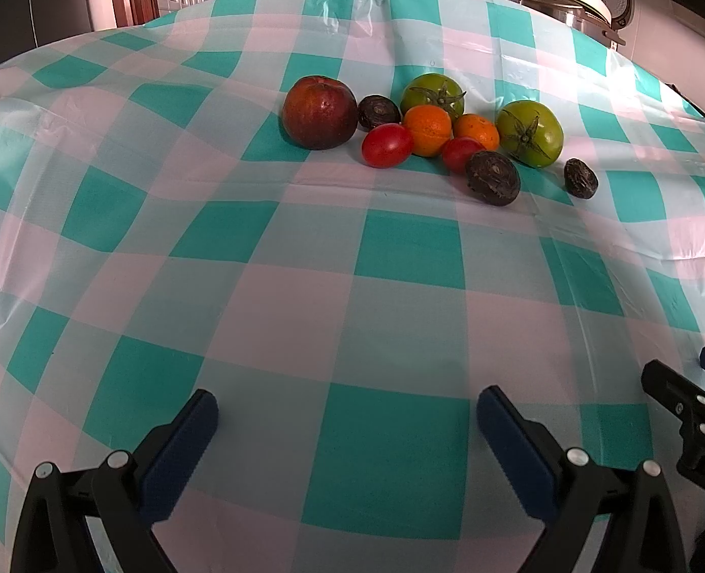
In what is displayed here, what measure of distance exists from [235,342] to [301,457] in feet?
0.189

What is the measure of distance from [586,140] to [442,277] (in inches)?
10.43

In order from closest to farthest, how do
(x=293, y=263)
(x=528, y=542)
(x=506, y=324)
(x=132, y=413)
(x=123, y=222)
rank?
(x=528, y=542) < (x=132, y=413) < (x=506, y=324) < (x=293, y=263) < (x=123, y=222)

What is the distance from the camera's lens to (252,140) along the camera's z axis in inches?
9.22

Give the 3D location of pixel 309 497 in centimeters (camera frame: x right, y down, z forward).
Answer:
(-1.5, 7.3, 9.0)

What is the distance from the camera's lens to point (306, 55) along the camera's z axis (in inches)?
10.39

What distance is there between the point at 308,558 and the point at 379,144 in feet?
0.761

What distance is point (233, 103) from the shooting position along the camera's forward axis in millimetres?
220

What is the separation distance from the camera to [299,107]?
0.208 m

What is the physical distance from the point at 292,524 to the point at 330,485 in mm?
21

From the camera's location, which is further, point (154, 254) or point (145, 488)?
point (154, 254)

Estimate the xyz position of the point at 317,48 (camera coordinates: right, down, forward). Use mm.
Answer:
(-36, -254, 262)

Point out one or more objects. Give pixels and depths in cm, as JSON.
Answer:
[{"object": "apple", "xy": [320, 113], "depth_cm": 20.9}]

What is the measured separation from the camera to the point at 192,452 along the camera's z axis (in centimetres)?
8.0

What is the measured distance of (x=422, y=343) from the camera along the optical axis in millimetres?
130

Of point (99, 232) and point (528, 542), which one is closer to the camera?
point (528, 542)

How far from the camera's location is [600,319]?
0.446 ft

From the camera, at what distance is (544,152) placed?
0.210m
